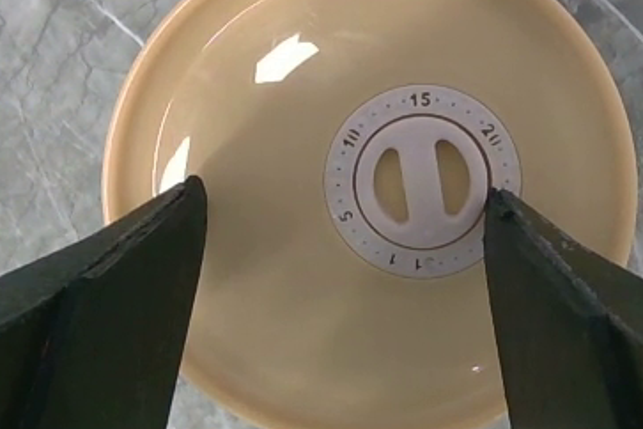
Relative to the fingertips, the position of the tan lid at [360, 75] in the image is higher.
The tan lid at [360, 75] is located 27 mm from the end effector's fingertips.
